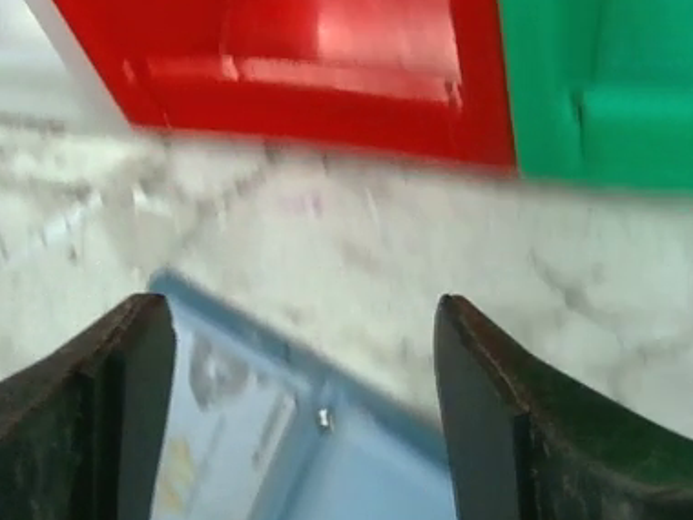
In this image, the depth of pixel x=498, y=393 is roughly 0.10 meters.
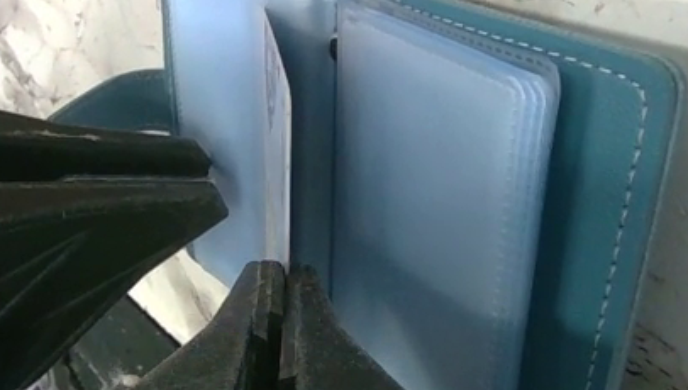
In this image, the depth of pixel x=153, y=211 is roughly 0.18 meters.
